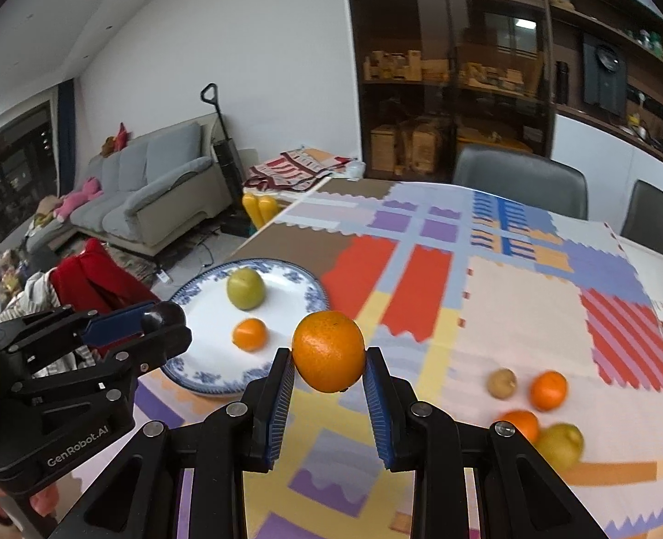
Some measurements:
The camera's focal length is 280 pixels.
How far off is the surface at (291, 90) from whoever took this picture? roughly 146.9 cm
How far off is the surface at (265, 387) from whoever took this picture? roughly 8.5 cm
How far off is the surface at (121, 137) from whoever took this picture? roughly 233.5 cm
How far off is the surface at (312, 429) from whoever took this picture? roughly 21.3 cm
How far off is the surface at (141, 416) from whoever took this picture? roughly 21.8 cm
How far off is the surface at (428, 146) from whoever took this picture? roughly 117.6 cm
